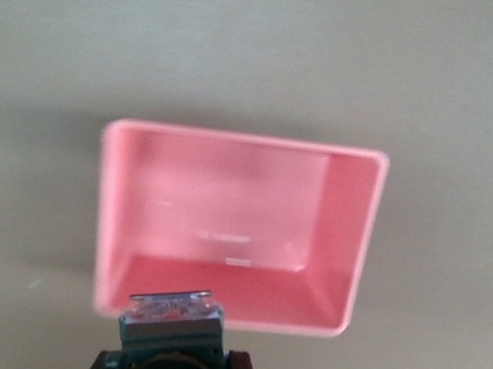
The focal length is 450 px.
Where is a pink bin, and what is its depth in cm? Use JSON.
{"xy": [258, 219], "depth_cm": 30.6}
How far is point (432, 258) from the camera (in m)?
0.322
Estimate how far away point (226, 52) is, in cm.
27.5
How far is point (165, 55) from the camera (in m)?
0.274
